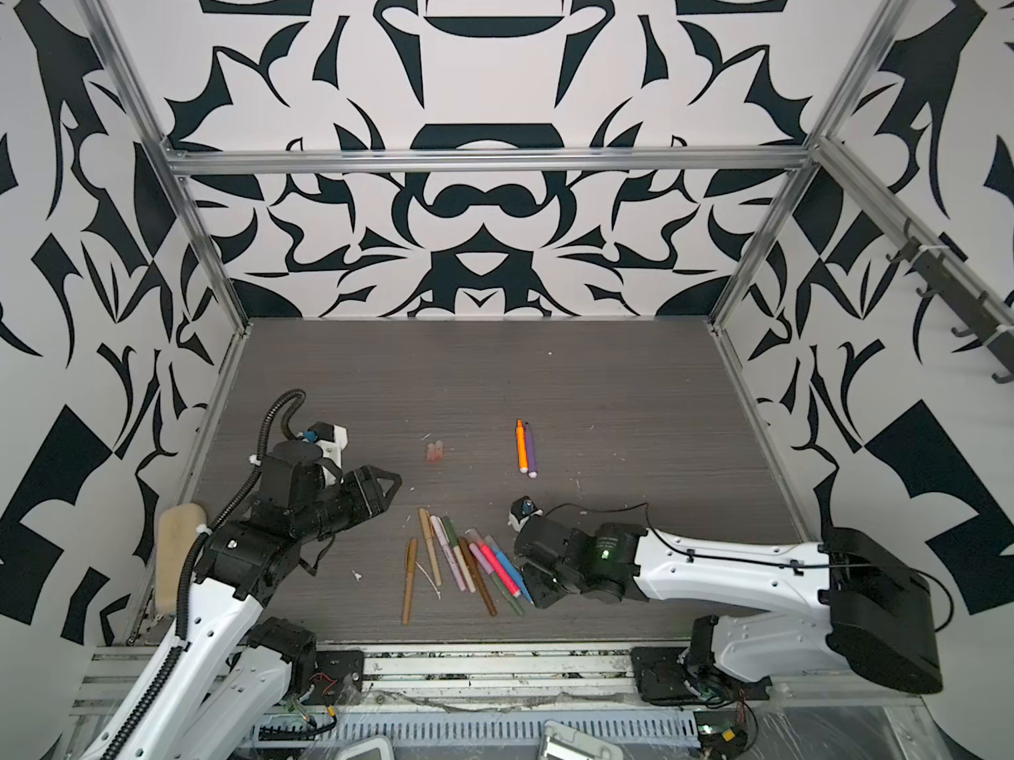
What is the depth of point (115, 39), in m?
0.793
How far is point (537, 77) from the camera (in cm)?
85.2
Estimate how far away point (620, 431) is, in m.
1.036
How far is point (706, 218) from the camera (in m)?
1.071
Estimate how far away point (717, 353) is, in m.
1.205
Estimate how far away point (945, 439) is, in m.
0.694
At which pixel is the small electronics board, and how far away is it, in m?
(719, 731), 0.717 m
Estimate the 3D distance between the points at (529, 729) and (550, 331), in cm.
83.9
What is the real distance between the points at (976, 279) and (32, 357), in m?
1.236
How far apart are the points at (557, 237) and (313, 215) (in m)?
0.524
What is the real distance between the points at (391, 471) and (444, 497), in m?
0.122
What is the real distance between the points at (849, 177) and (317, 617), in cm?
113.0
